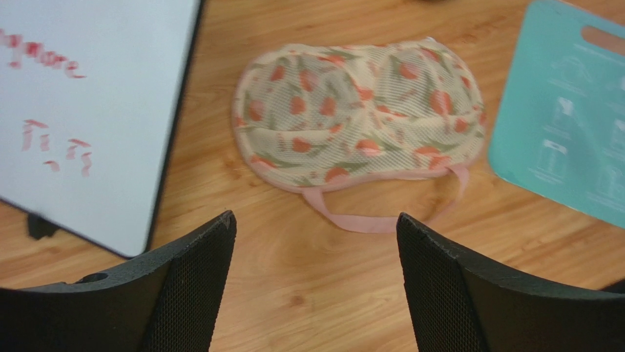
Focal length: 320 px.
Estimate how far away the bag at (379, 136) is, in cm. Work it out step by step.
Actual span: about 29.6 cm
Opposite edges: (237, 141), (484, 133)
Span in the image = sqrt((484 - 237)^2 + (141 - 133)^2) = 247 px
Depth = focal length * actual span / span in the image = 320 * 29.6 / 247 = 38.3 cm
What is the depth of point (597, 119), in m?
0.425
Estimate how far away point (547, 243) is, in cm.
38.3
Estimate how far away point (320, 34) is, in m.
0.426
